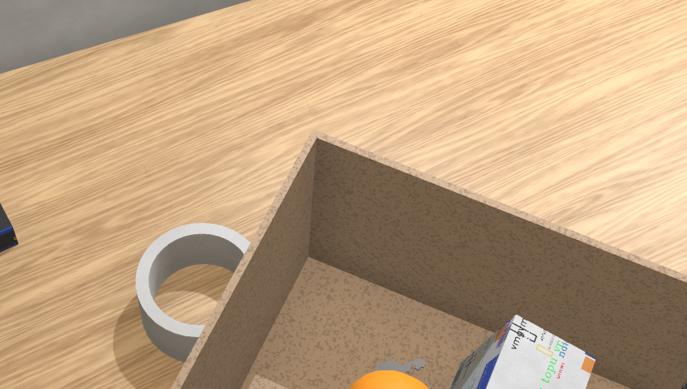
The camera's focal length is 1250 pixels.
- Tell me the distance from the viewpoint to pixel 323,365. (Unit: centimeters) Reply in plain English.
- Somewhere near 93.7 cm.
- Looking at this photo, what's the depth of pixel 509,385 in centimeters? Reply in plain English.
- It's about 81.5 cm away.
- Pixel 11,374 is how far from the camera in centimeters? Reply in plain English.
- It's roughly 92.2 cm from the lens.
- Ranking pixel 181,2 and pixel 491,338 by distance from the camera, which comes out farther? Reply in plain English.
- Looks like pixel 181,2.
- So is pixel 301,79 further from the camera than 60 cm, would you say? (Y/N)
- Y.
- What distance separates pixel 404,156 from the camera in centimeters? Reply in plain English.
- It's 104.4 cm away.
